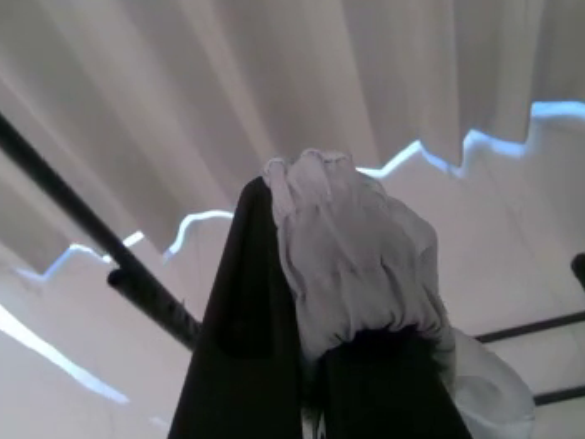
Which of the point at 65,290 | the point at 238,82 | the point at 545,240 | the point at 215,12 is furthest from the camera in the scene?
the point at 65,290

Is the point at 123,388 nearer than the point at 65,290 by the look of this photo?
Yes

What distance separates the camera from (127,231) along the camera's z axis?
5.070ft

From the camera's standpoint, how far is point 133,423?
1306 mm

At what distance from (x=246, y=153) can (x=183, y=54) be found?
34.9 cm

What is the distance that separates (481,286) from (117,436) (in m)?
0.939

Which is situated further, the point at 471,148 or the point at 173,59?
the point at 471,148

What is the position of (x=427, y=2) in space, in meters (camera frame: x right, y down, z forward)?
(0.271, -0.436, 1.096)

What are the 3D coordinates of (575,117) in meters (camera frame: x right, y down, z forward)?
(0.729, -0.266, 1.456)

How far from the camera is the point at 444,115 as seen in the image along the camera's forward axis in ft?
4.428

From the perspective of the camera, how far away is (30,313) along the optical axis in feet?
5.050

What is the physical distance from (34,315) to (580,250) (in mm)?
1447

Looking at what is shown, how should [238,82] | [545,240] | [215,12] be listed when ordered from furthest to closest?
1. [545,240]
2. [238,82]
3. [215,12]

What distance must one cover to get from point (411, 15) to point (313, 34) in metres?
0.204

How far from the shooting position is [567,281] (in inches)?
49.47

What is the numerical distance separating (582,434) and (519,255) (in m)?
0.395

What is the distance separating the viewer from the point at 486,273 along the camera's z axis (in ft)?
4.284

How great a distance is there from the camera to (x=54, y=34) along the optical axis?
39.64 inches

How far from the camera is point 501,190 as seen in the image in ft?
4.626

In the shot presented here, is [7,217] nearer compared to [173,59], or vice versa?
[173,59]

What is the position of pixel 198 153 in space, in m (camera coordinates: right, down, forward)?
(-0.233, -0.164, 1.330)

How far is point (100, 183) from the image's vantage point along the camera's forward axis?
1307mm

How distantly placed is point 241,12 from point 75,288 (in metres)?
0.961
